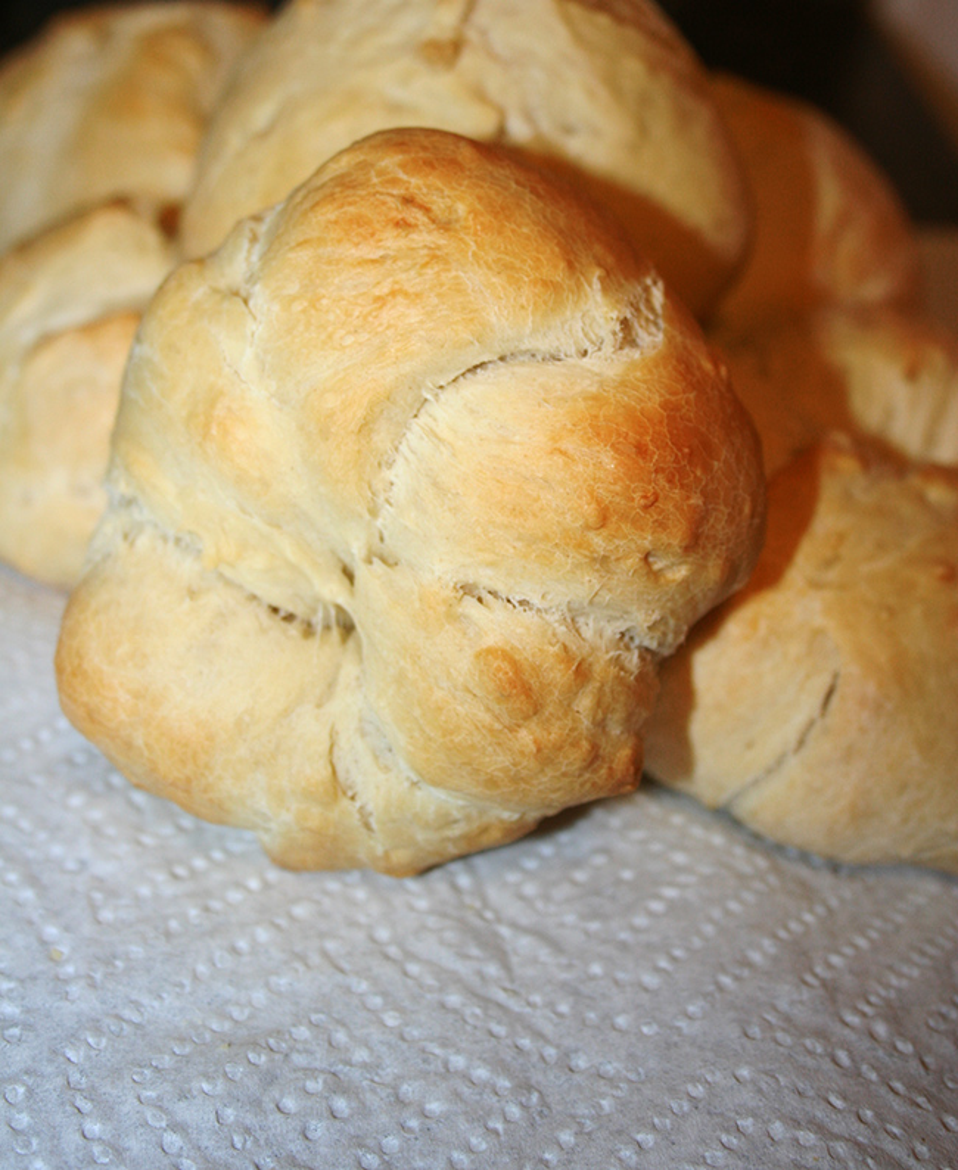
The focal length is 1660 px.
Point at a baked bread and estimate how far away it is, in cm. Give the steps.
Pixel: (404, 513)
Edges: (239, 820), (575, 201)
Span in pixels = sqrt((575 - 239)^2 + (820 - 201)^2) = 704 px
Actual span ≈ 9.2 cm
Distance from the camera = focal length * actual span / span in pixels = 1660 * 9.2 / 704 = 21.7 cm
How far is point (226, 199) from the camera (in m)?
0.264
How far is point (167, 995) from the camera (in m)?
0.220
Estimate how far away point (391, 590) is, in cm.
21.3
